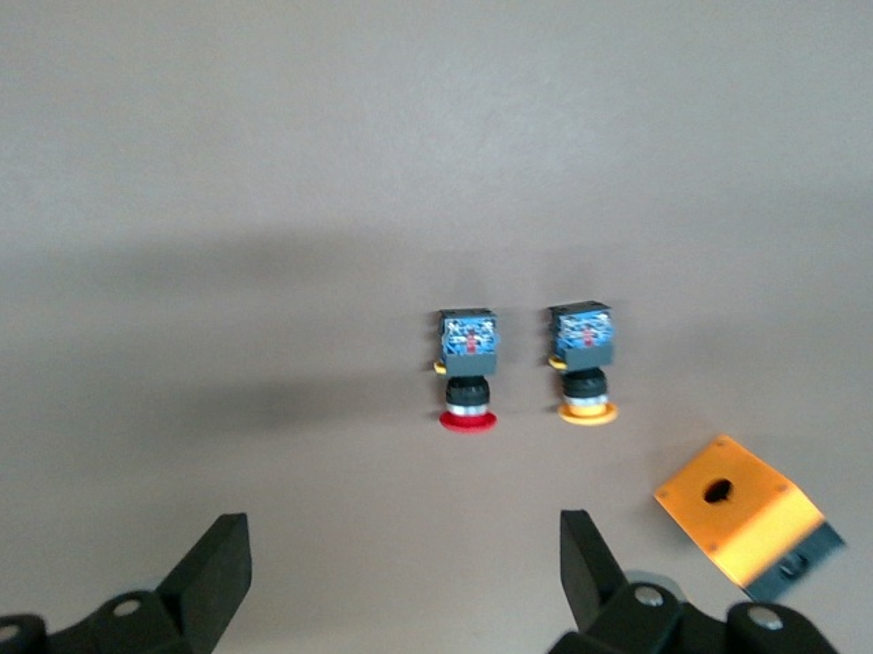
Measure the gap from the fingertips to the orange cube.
Around 279 millimeters, I'd say.
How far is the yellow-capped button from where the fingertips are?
I'd put it at 206 millimeters.
